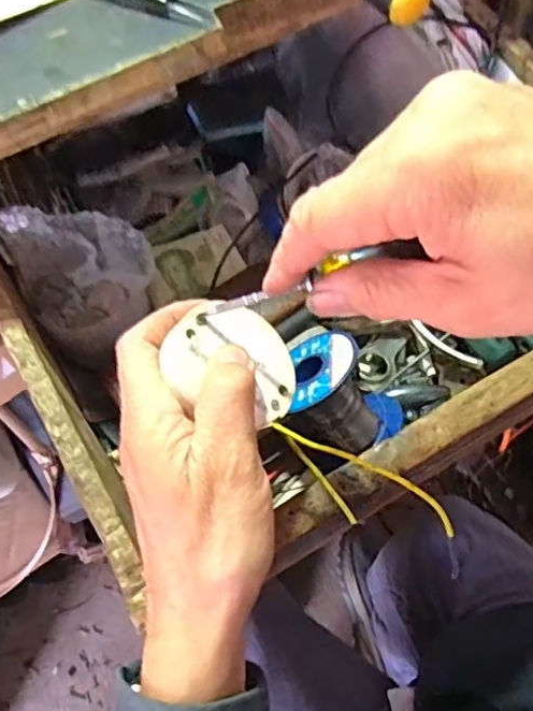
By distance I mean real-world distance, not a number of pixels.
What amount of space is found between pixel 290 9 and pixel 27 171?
20.6 cm

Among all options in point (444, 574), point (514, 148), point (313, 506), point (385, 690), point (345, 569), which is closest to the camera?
point (514, 148)

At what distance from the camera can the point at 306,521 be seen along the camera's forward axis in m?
0.310

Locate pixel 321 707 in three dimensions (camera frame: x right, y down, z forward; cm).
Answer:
(4.1, 26.4, 45.1)

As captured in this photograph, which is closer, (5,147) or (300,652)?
(5,147)

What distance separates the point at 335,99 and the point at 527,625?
0.436m

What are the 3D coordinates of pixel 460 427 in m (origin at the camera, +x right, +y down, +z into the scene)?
(0.102, 0.039, 0.328)

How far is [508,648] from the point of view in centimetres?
47.3

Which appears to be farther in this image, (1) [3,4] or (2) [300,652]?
(2) [300,652]

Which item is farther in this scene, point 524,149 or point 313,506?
point 313,506

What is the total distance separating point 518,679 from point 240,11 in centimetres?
47.9

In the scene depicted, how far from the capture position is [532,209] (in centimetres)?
18.1

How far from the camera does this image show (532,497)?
3.161ft

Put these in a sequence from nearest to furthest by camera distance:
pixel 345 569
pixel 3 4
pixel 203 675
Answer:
pixel 203 675, pixel 3 4, pixel 345 569

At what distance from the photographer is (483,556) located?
531mm

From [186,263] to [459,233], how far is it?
1.015 ft

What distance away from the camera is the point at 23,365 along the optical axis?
353mm

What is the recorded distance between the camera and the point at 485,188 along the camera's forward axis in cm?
18.2

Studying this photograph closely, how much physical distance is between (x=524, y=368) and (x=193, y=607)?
215 millimetres

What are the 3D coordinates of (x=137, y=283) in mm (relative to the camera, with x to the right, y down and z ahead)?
(-85, -47, 414)

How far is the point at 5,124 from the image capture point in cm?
31.3

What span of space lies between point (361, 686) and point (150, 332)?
34.4 centimetres

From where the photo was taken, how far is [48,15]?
34.2 cm
